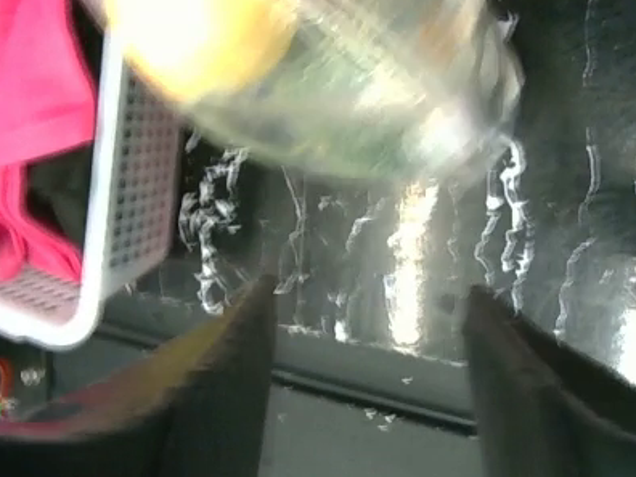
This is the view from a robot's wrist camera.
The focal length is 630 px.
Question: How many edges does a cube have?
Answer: Twelve edges

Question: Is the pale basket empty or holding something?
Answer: Holding something

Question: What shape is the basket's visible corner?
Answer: The basket's visible corner is rounded.

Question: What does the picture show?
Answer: A blurry clear plastic bag with something yellow-orange in it is above a shiny dark surface, with a pale plastic basket holding red fabric on the left and dark gripper fingers at the bottom.

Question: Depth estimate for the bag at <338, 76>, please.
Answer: about 22.2 cm

